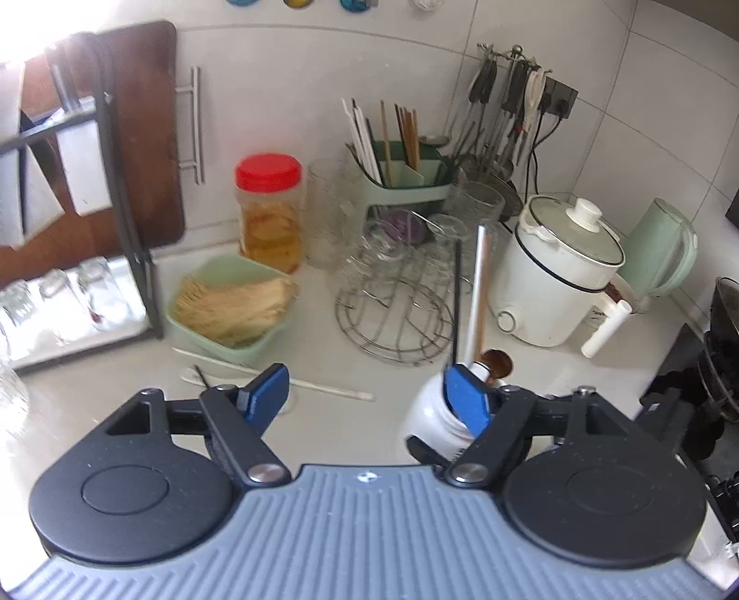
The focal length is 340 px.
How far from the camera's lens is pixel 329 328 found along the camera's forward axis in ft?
1.499

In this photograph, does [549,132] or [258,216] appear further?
[549,132]

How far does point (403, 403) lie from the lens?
0.391 metres

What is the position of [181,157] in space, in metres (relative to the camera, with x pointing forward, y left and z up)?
(0.369, 0.237, 0.171)

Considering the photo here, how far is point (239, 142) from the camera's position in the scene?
1.438 feet

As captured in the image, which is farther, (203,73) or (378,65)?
(378,65)

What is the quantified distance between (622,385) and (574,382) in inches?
4.74

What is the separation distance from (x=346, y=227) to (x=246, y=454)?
1.384 ft

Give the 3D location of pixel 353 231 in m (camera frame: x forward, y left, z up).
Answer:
(0.462, 0.021, 0.081)

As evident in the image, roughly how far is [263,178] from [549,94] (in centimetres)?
65.5

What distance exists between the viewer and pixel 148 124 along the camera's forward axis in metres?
0.315

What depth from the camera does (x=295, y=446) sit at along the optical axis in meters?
0.329

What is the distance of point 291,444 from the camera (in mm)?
331

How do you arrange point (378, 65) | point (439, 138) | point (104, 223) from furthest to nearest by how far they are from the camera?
point (439, 138), point (378, 65), point (104, 223)

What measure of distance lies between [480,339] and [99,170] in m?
0.376

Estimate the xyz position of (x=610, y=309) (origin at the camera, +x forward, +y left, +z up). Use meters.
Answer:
(0.415, -0.352, -0.025)

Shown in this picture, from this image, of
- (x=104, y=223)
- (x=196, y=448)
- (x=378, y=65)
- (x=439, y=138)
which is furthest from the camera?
(x=439, y=138)

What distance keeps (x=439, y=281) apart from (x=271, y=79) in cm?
37.1

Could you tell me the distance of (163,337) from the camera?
38.9 centimetres

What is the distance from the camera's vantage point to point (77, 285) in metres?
0.325

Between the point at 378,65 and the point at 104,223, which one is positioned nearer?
the point at 104,223

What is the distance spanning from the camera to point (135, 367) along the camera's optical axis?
34.8 centimetres

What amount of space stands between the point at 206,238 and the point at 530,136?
2.388 ft
